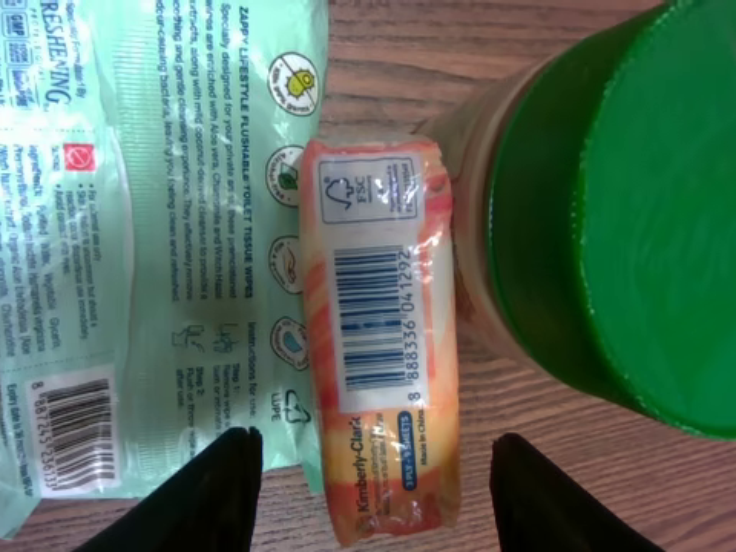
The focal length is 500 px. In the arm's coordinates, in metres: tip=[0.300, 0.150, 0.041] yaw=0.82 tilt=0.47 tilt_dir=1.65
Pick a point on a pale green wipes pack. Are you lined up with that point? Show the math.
Pale green wipes pack: at (121, 230)
Going straight down, the gripper lands at: (378, 456)
Offset right in the picture ≈ -0.047 m
Offset up in the picture ≈ 0.043 m
Picture right, in the arm's axes = (cos(yaw), sin(yaw)) = (cos(0.82), sin(0.82)) = (0.682, 0.731)
Picture up, in the arm's axes = (-sin(yaw), cos(yaw)) = (-0.731, 0.682)
Move = offset right × picture right + offset up × picture up = -0.047 × (0.682, 0.731) + 0.043 × (-0.731, 0.682) = (-0.063, -0.005) m
Target = tip + move = (0.300, 0.150) + (-0.063, -0.005) = (0.237, 0.145) m
Length of the move = √((-0.063)² + (-0.005)²) = 0.063 m
Lined up (within 0.02 m)? 0.063 ≥ 0.02, so no
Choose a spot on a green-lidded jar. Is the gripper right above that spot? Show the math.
Green-lidded jar: at (673, 201)
Going straight down, the gripper lands at: (378, 456)
Offset right in the picture ≈ 0.029 m
Offset up in the picture ≈ 0.047 m
Picture right, in the arm's axes = (cos(yaw), sin(yaw)) = (cos(0.82), sin(0.82)) = (0.682, 0.731)
Picture up, in the arm's axes = (-sin(yaw), cos(yaw)) = (-0.731, 0.682)
Move = offset right × picture right + offset up × picture up = 0.029 × (0.682, 0.731) + 0.047 × (-0.731, 0.682) = (-0.015, 0.053) m
Target = tip + move = (0.300, 0.150) + (-0.015, 0.053) = (0.285, 0.203) m
Length of the move = √((-0.015)² + 0.053²) = 0.055 m
Lined up (within 0.02 m)? 0.055 ≥ 0.02, so no
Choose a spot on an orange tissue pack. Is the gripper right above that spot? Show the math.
Orange tissue pack: at (385, 307)
Going straight down, the gripper lands at: (378, 456)
Offset right in the picture ≈ -0.001 m
Offset up in the picture ≈ 0.029 m
Picture right, in the arm's axes = (cos(yaw), sin(yaw)) = (cos(0.82), sin(0.82)) = (0.682, 0.731)
Picture up, in the arm's axes = (-sin(yaw), cos(yaw)) = (-0.731, 0.682)
Move = offset right × picture right + offset up × picture up = -0.001 × (0.682, 0.731) + 0.029 × (-0.731, 0.682) = (-0.022, 0.019) m
Target = tip + move = (0.300, 0.150) + (-0.022, 0.019) = (0.278, 0.169) m
Length of the move = √((-0.022)² + 0.019²) = 0.029 m
Lined up (within 0.02 m)? 0.029 ≥ 0.02, so no
